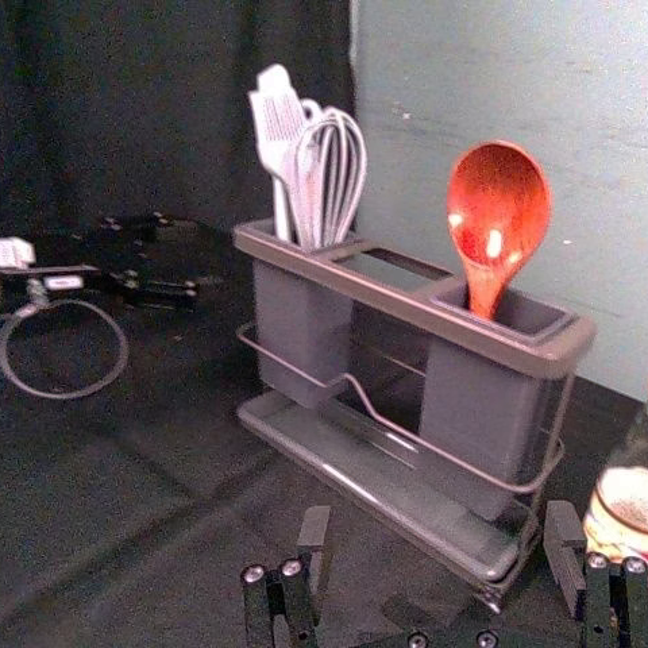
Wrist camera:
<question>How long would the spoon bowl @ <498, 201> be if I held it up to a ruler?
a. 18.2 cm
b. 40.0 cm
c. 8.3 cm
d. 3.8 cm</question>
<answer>c.</answer>
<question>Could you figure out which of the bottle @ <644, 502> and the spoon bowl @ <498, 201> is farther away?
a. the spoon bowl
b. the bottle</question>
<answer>a.</answer>
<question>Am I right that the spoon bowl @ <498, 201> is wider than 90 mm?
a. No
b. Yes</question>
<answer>a.</answer>
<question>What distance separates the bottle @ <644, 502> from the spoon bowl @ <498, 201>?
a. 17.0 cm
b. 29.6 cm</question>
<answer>a.</answer>
